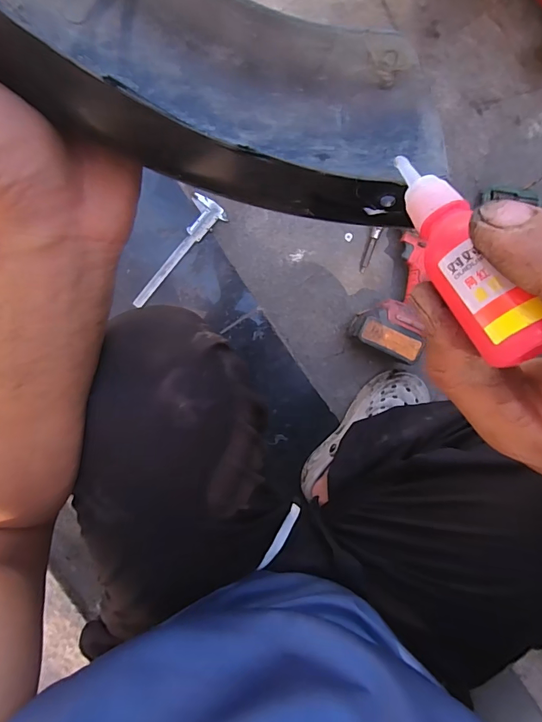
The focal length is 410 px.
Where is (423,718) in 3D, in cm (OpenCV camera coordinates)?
(8.2, 19.3, 23.2)

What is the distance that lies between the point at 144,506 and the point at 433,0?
0.89 metres

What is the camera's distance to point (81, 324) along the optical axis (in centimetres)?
21.5

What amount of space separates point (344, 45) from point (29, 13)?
145mm

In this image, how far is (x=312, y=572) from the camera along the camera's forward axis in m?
0.44

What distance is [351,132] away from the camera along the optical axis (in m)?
0.22

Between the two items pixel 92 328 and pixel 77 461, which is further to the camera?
pixel 77 461

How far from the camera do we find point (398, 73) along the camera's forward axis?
202 millimetres

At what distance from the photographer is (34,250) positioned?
0.17m

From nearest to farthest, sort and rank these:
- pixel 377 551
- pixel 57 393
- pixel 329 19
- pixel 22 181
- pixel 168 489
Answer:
1. pixel 22 181
2. pixel 57 393
3. pixel 168 489
4. pixel 377 551
5. pixel 329 19

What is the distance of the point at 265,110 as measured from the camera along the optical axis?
0.22 m

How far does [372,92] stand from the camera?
0.21m

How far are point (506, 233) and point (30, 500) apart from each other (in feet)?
0.99

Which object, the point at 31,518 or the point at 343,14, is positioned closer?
the point at 31,518

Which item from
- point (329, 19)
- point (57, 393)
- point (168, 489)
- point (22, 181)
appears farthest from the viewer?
point (329, 19)

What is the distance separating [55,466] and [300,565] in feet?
0.94

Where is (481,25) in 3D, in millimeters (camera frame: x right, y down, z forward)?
(354, -568, 670)

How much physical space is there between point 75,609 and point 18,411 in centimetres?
54.4

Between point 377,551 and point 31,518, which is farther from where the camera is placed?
point 377,551

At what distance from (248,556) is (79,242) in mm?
347

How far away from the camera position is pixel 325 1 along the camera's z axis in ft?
2.19

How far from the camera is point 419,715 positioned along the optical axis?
23.3cm

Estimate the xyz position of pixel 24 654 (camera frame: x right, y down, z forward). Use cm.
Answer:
(-14.2, 16.9, 23.8)
